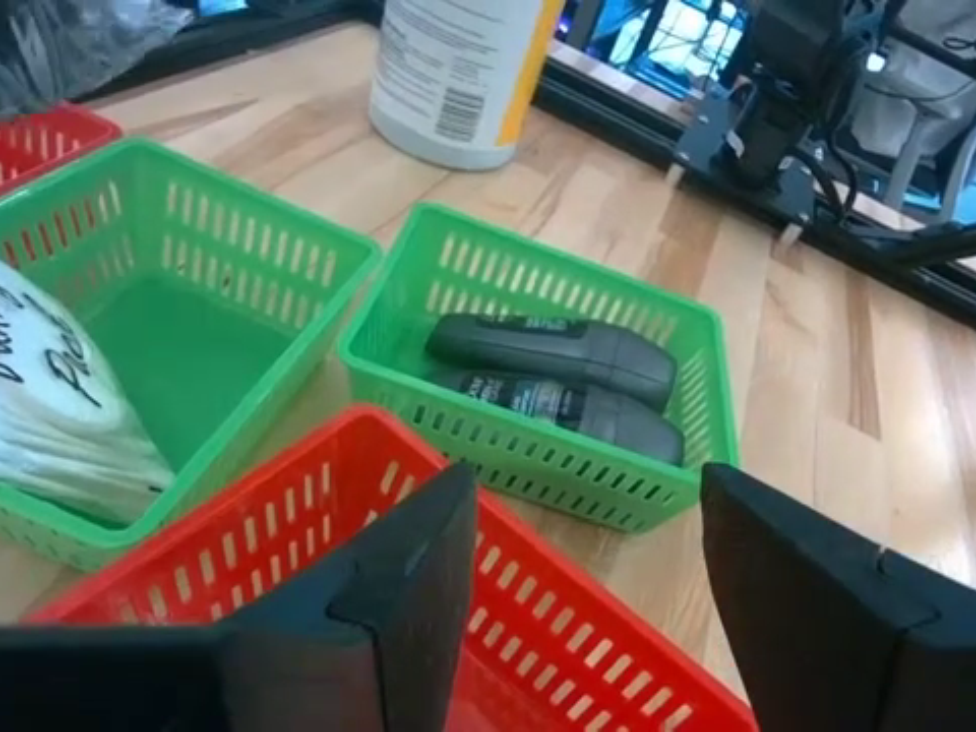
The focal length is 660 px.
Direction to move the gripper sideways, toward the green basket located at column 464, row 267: left.
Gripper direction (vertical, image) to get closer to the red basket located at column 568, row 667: down.
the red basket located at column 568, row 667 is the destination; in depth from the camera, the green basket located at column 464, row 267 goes closer
